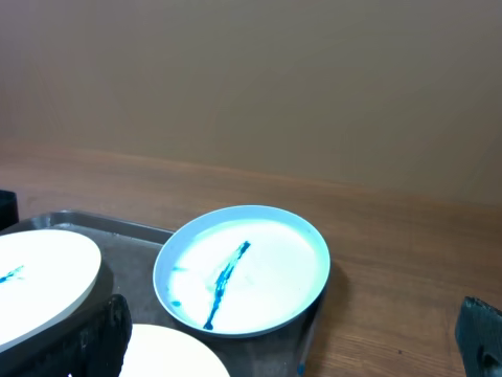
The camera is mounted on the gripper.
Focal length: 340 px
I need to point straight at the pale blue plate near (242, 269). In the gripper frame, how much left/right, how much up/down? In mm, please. 58 left; 164 down
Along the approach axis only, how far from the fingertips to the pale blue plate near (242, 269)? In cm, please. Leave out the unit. 22.7
